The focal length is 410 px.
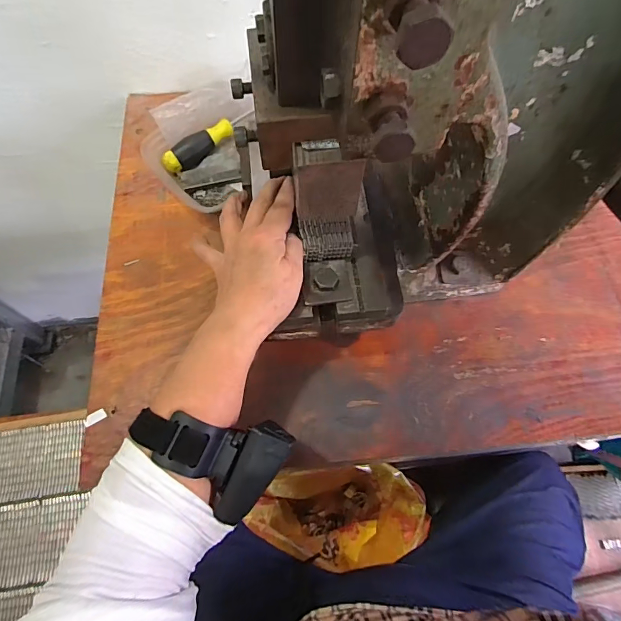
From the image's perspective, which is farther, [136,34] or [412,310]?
[136,34]

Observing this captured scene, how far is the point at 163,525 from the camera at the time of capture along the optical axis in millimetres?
258

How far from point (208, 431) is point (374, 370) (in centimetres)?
18.9

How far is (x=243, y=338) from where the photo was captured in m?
0.292

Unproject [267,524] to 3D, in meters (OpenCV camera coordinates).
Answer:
(-0.080, 0.393, 0.748)

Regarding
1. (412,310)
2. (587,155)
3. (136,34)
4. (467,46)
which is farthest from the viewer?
(136,34)

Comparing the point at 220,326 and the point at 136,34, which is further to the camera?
the point at 136,34

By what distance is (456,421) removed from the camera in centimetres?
38.9

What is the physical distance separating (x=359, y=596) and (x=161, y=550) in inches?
11.47

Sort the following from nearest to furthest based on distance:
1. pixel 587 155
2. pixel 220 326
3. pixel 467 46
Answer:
pixel 467 46
pixel 220 326
pixel 587 155

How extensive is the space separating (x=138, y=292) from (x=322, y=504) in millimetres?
810

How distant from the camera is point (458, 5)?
143 millimetres

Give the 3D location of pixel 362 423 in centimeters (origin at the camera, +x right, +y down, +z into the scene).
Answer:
(5.0, 10.7, 38.7)

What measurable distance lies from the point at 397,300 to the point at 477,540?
41.4 centimetres

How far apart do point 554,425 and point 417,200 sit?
0.251 m

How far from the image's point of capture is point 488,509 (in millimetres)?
584

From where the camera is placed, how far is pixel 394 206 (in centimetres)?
38.8

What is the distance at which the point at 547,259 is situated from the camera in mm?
461

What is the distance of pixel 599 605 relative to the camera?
78.9cm

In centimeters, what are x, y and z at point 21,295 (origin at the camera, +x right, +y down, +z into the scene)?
(-73.7, -3.9, 103.8)

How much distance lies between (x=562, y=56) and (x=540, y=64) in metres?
0.013

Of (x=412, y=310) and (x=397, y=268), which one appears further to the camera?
(x=412, y=310)

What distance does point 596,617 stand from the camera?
0.761 m
